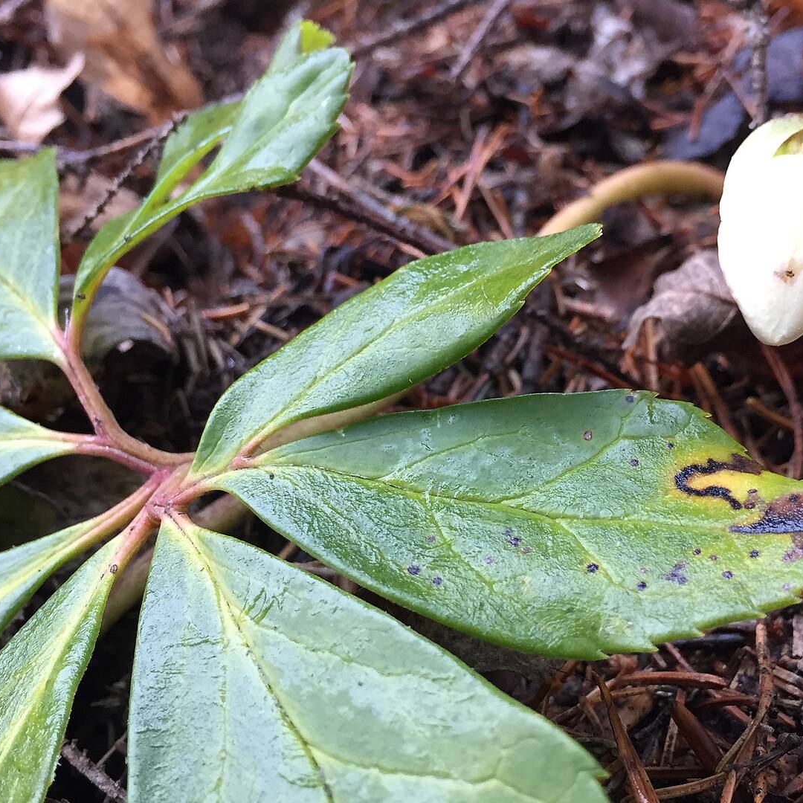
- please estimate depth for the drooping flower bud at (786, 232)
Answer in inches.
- 5.4 in
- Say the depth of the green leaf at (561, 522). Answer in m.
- 0.126 m
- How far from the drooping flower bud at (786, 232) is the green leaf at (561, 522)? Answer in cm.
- 5.3 cm
